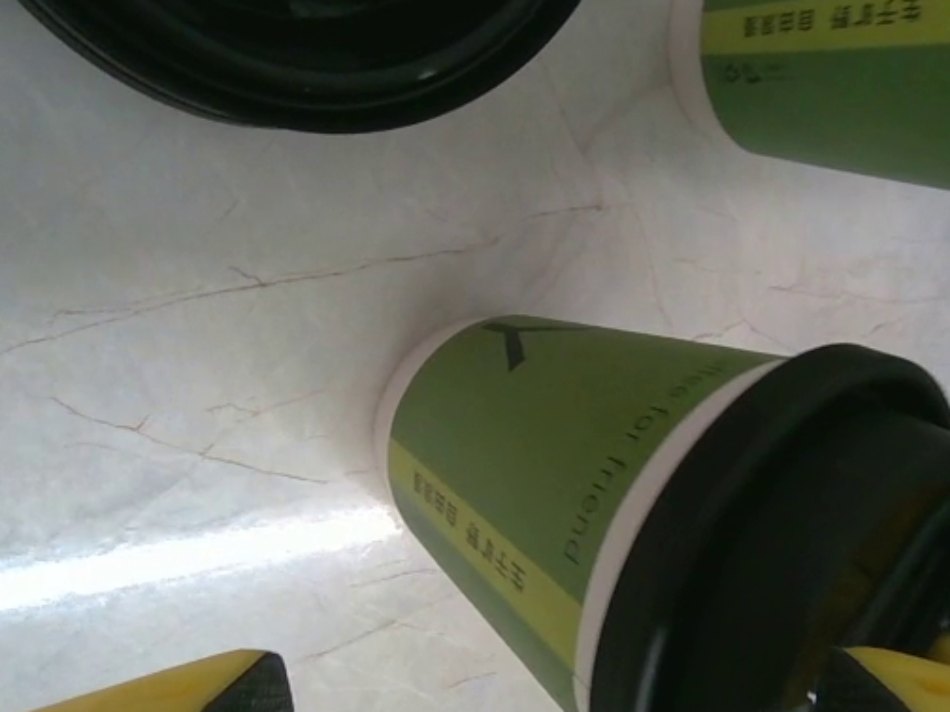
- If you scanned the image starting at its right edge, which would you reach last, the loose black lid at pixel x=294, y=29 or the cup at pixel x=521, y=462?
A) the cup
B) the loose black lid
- B) the loose black lid
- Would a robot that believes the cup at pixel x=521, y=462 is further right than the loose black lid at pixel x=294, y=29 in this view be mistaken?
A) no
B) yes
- A) no
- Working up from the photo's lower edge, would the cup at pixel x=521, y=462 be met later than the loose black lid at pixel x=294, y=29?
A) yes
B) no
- B) no
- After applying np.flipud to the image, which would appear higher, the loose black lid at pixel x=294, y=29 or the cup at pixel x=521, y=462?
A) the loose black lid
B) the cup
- B) the cup
